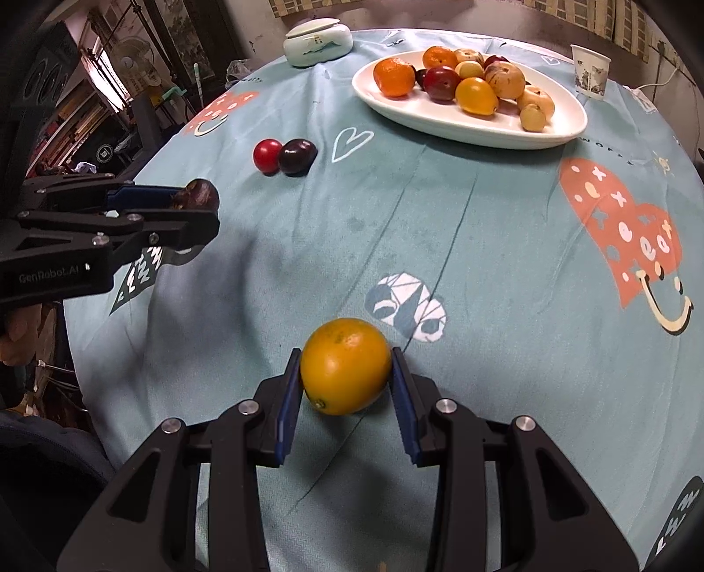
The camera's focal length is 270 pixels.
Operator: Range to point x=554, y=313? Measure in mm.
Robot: about 119 mm
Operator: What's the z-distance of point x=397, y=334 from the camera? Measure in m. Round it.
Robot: about 0.14 m
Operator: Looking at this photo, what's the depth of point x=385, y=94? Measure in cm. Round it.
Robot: about 23 cm
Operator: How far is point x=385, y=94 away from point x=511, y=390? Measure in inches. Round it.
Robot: about 11 in
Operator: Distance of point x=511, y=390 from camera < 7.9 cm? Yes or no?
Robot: no
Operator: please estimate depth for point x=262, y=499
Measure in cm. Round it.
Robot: about 11 cm
